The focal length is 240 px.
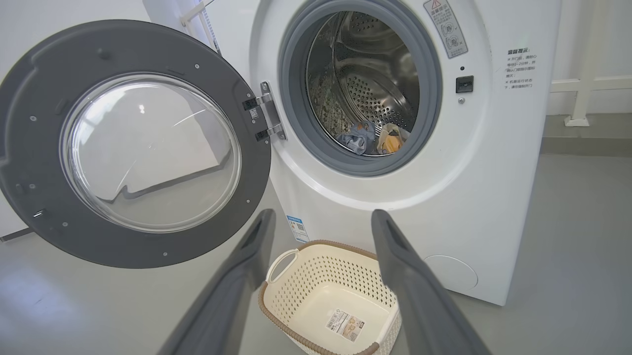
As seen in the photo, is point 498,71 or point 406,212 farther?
point 406,212

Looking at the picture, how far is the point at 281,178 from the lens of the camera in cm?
64.6

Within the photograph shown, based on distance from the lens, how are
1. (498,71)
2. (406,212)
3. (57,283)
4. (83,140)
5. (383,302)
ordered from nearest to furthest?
(498,71), (83,140), (406,212), (383,302), (57,283)

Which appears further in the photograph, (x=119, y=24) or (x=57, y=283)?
(x=57, y=283)

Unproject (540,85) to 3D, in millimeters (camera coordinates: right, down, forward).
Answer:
(253, -102, 258)

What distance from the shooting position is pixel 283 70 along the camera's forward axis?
1.558ft

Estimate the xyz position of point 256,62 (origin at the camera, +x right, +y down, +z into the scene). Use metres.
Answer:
(-0.122, -0.239, 0.503)

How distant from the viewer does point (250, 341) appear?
53.9cm

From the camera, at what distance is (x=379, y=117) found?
0.694 metres

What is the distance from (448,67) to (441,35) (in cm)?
4.1

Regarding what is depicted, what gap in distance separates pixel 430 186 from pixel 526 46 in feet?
0.771

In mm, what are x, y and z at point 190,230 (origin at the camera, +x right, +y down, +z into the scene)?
(-251, 109, 480)

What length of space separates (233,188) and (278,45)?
0.974 ft

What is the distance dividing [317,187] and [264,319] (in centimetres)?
34.9

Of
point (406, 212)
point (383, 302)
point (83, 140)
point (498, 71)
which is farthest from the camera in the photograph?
point (383, 302)

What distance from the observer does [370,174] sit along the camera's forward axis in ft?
1.617

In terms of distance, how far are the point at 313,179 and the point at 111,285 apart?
87.1 centimetres

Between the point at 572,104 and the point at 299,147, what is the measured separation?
95.8cm

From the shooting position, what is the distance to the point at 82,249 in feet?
1.256

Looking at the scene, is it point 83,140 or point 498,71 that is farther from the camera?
point 83,140

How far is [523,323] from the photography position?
425 mm

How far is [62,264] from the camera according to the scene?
41.15 inches

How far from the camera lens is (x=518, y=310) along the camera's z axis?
1.464 ft
